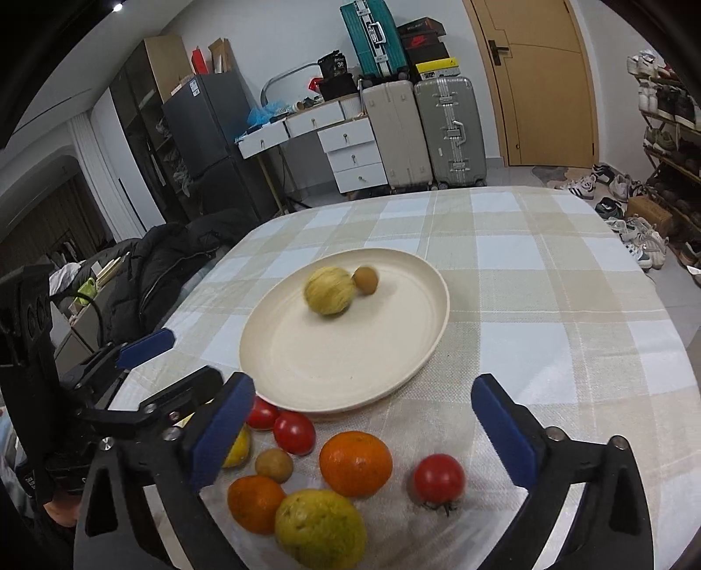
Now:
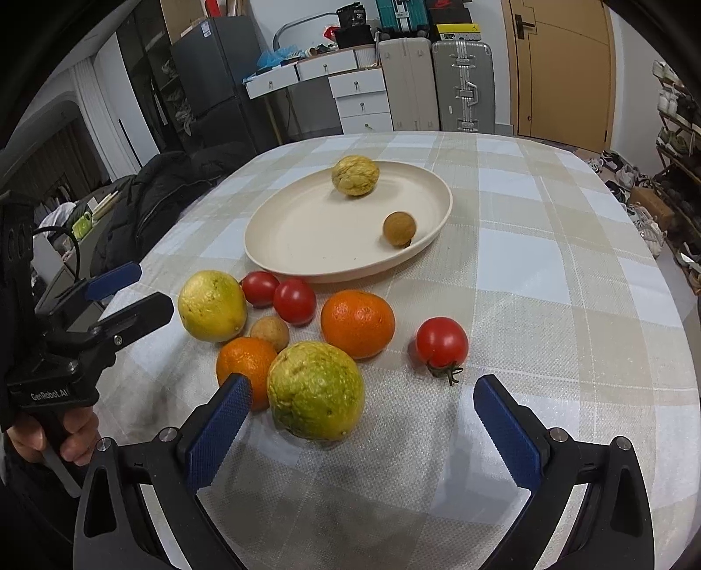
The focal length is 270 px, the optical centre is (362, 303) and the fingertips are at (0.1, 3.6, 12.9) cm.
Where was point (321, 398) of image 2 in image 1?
[323, 549]
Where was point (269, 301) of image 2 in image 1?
[269, 428]
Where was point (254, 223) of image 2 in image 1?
[248, 333]
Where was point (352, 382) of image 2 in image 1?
[351, 533]
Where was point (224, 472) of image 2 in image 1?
out of view
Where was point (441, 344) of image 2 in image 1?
[437, 482]
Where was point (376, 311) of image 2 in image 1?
[371, 461]
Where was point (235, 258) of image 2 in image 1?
[234, 367]
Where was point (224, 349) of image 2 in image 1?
[234, 484]
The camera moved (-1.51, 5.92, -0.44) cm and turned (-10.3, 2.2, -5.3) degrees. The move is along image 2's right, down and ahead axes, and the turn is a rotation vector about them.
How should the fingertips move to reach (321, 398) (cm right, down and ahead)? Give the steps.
Same point in image 1: (323, 549)
Lens distortion: too large to triangulate
Depth ≈ 11.4 cm
Right of the camera ≈ -1.9 cm
Down from the camera ≈ 4.2 cm
Offset = (right, down, depth) − fingertips = (-1.9, 4.2, 11.4) − (0.1, 3.6, 12.9) = (-2.0, 0.6, -1.5) cm
Between the fingers? yes
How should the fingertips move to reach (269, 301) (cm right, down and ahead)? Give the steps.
Same point in image 1: (269, 428)
Lens distortion: too large to triangulate
Depth ≈ 21.0 cm
Right of the camera ≈ -7.6 cm
Down from the camera ≈ -0.1 cm
Offset = (right, down, depth) − fingertips = (-7.6, -0.1, 21.0) − (0.1, 3.6, 12.9) = (-7.7, -3.7, 8.1) cm
Between the fingers? no
